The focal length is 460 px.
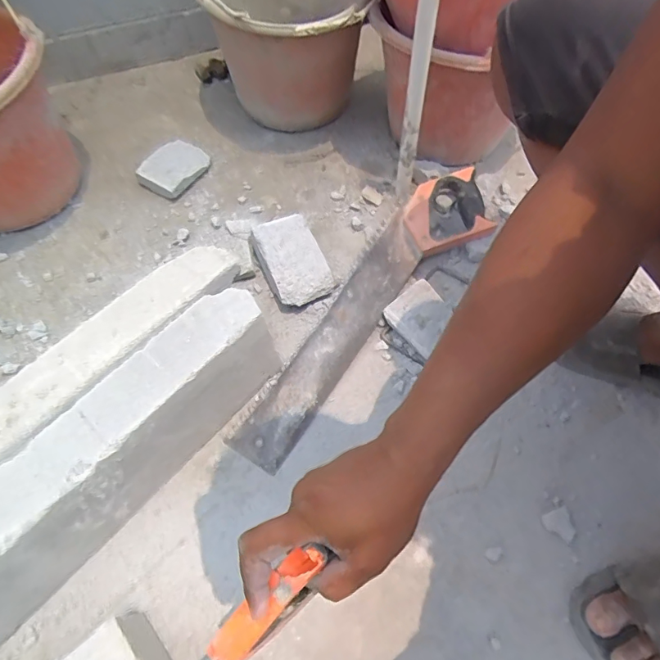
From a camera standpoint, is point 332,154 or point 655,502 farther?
point 332,154

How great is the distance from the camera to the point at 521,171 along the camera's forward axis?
755 mm

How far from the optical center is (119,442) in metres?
0.423

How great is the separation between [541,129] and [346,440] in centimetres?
37.2

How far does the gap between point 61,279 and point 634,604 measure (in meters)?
0.777

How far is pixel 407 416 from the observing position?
31.0 centimetres

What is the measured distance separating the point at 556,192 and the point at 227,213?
0.534 metres

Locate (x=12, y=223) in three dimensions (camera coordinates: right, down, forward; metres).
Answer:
(-0.480, -0.161, 0.692)

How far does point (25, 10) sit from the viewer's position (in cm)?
83.9

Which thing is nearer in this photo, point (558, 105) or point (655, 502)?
point (558, 105)

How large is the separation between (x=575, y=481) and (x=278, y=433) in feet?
1.124

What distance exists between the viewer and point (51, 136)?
0.636 metres

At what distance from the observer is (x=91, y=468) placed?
1.352 ft

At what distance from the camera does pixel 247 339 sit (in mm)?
488

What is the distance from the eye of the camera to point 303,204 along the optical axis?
71.9cm

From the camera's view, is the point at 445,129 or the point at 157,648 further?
the point at 445,129

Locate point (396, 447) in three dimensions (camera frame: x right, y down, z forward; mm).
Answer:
(44, 77, 301)

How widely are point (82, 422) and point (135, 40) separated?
788 millimetres

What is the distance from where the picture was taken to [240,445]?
527 mm

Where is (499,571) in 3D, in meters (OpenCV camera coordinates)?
(0.174, 0.246, 0.467)

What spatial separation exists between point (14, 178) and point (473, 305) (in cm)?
63.1

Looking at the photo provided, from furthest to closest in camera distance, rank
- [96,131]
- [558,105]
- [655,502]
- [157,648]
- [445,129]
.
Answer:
[96,131] → [445,129] → [655,502] → [157,648] → [558,105]

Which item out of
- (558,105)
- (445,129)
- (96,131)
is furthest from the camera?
(96,131)
